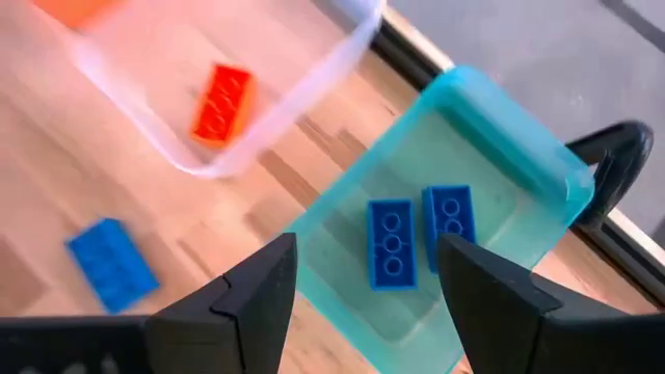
Input: Does the green bin at column 488, row 124 appear somewhere other than right of the photo's centre?
Output: no
Input: Looking at this photo's reflection in a mirror, which side of the picture is the red block at column 222, row 102 on, left or right?
Output: right
